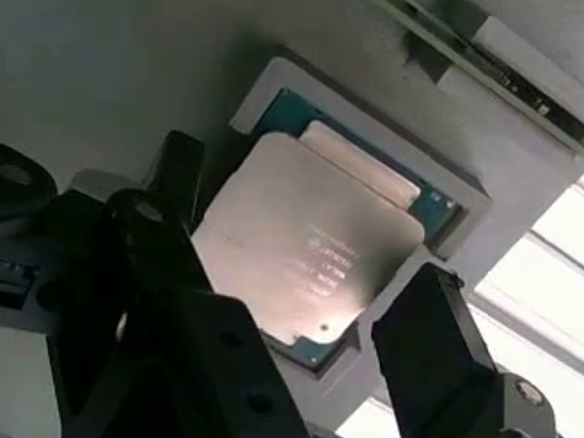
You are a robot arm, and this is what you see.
Of the point at (174,194) and the point at (171,266), the camera is farther from the point at (174,194).
The depth at the point at (197,62) is 15.3 cm.
As far as I can tell, the point at (283,70) is 14.2 cm from the camera.
Measured point to point, the point at (283,70) and the point at (174,194) are 3.5 cm apart.
The Euclidean distance from the point at (276,130) to the point at (359,215) measures 2.6 cm.
In camera coordinates, the point at (355,195) has a depth of 15.0 cm.
Along the camera's viewing axis, the point at (359,215) is 15.2 cm out.
The point at (276,130) has a depth from the camera of 14.6 cm.
